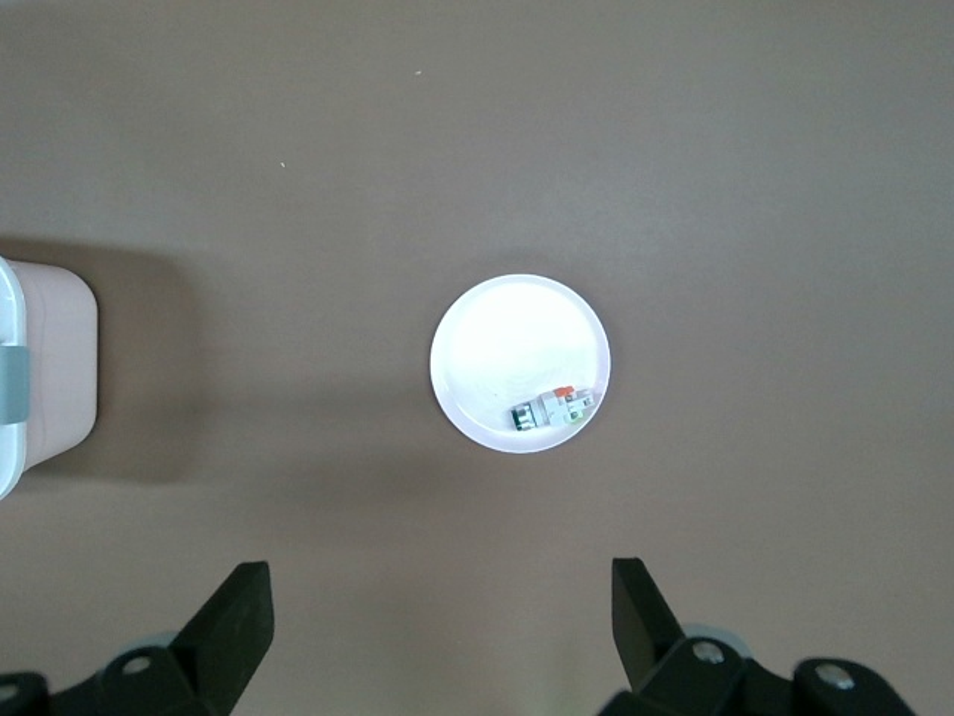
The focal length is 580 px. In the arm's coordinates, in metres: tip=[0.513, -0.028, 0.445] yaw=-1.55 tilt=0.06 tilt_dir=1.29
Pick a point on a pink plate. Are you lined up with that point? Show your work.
Pink plate: at (500, 334)
Spot straight below the gripper: (489, 375)
Gap right in the image ≈ 0.012 m
Gap up in the image ≈ 0.042 m
Image right, in the arm's axes = (cos(yaw), sin(yaw)) = (cos(-1.55), sin(-1.55)) = (0.021, -1.000)
Image up, in the arm's axes = (-sin(yaw), cos(yaw)) = (1.000, 0.021)
Move = gap right · image right + gap up · image up = 0.012 · (0.021, -1.000) + 0.042 · (1.000, 0.021) = (0.042, -0.011) m
New position = tip + move = (0.513, -0.028) + (0.042, -0.011) = (0.555, -0.039) m
Length of the move = √(0.042² + (-0.011)²) = 0.043 m
Lined up (within 0.02 m)? 0.043 ≥ 0.02, so no
